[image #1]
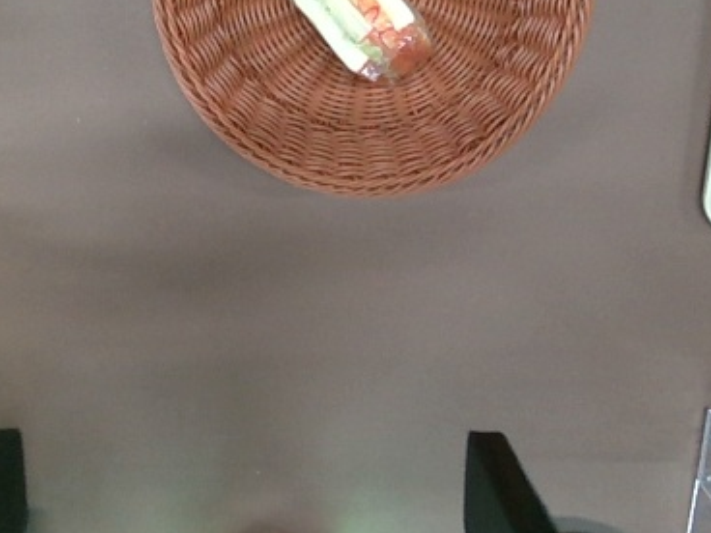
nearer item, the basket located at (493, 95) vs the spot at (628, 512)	The basket located at (493, 95)
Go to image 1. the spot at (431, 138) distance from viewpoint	22 inches
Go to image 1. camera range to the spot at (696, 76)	22 inches
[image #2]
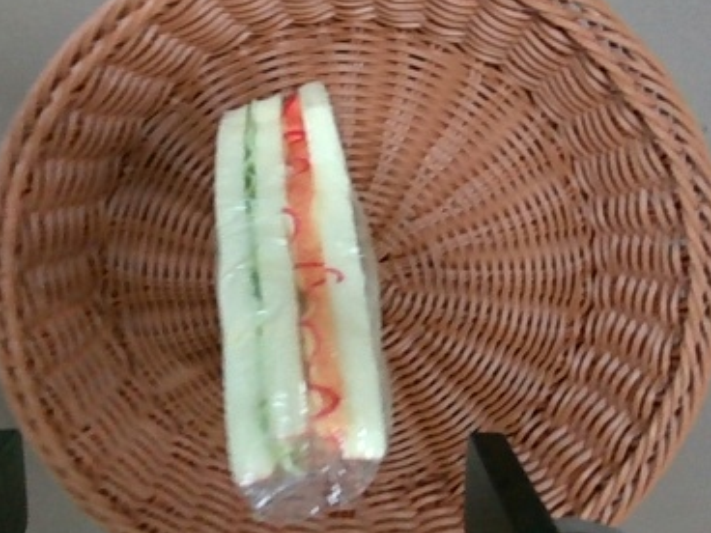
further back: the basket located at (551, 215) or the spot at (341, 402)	The basket located at (551, 215)
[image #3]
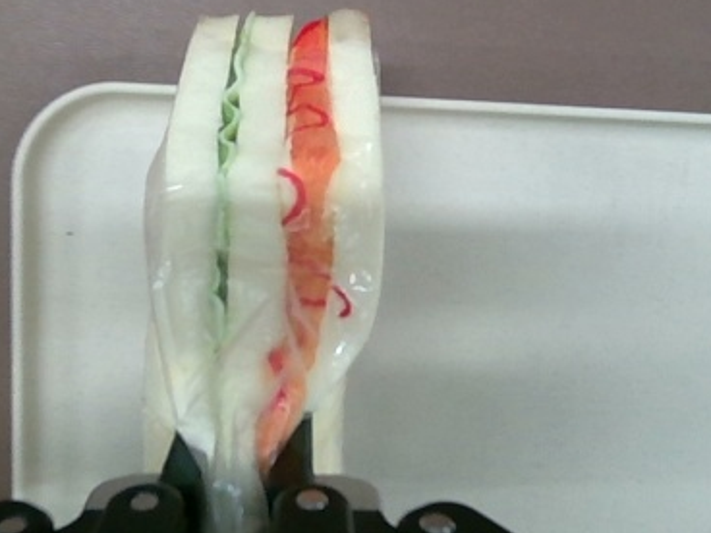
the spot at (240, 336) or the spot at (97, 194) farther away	The spot at (97, 194)
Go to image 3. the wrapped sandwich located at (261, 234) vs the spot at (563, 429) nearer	The wrapped sandwich located at (261, 234)
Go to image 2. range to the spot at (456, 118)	13 inches
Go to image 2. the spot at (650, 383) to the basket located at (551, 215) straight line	3 inches
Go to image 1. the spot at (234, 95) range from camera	21 inches
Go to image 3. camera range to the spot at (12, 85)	10 inches
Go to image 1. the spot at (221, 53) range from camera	21 inches
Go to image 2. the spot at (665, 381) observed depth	12 inches
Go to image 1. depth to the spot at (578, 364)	26 inches
